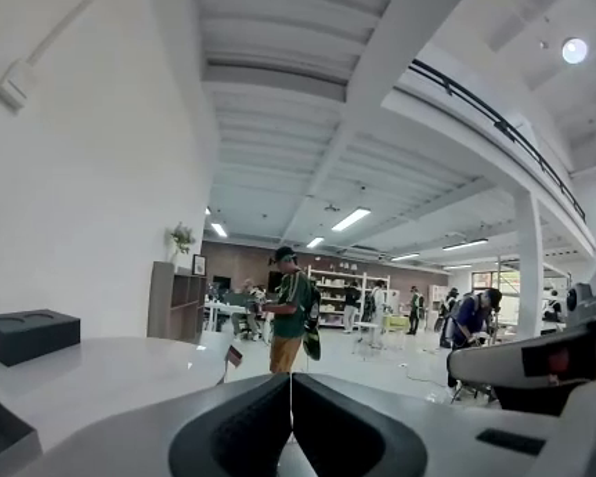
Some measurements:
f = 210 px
Of the spot at pixel (405, 187) and the spot at pixel (288, 209), the more remote from the camera is the spot at pixel (288, 209).
Given the spot at pixel (311, 181) and the spot at pixel (201, 292), the farther one from the lens is the spot at pixel (311, 181).
A string stretched from the spot at pixel (183, 318) to the spot at pixel (190, 223) would measure 0.8m.
